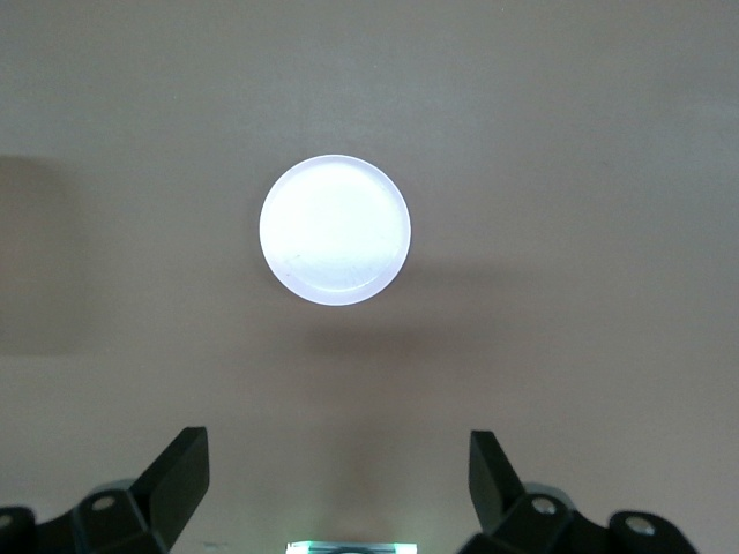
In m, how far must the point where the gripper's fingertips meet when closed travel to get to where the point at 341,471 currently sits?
0.52

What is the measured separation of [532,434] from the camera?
623 millimetres

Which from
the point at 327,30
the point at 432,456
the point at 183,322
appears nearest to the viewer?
the point at 327,30

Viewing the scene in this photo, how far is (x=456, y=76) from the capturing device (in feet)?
1.73

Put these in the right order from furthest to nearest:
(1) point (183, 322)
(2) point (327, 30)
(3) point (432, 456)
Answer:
(3) point (432, 456) → (1) point (183, 322) → (2) point (327, 30)

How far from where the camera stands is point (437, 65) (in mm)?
523

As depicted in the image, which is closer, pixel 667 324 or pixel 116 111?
pixel 116 111

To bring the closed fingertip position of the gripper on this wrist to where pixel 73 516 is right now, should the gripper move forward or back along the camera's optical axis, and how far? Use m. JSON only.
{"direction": "back", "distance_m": 0.061}

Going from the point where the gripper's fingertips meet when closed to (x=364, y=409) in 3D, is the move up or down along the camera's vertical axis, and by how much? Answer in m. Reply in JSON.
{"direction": "down", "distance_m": 0.119}

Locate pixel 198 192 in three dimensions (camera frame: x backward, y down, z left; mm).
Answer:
(-551, -107, 216)

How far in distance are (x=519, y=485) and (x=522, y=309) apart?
49.7cm

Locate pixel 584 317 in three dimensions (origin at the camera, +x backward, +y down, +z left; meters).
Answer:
(-0.589, 0.052, -0.281)

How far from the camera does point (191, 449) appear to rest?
13.5 cm

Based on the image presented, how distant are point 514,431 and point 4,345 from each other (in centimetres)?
70.0

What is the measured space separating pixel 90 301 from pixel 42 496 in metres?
0.31

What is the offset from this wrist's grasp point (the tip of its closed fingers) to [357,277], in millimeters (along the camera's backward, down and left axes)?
(-402, -61, 8)

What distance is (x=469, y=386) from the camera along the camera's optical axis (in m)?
0.61

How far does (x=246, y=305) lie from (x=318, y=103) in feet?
0.88

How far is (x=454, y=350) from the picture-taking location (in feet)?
1.96

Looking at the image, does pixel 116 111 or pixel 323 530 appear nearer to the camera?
pixel 116 111

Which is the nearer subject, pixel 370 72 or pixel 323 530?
pixel 370 72

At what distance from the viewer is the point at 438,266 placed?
572 mm

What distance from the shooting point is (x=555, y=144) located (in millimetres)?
543

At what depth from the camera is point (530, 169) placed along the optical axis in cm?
54.9

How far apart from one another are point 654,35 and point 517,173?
0.22m

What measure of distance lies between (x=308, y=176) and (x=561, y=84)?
32.1 cm

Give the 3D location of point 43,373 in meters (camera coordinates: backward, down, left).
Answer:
(-0.598, 0.128, 0.445)
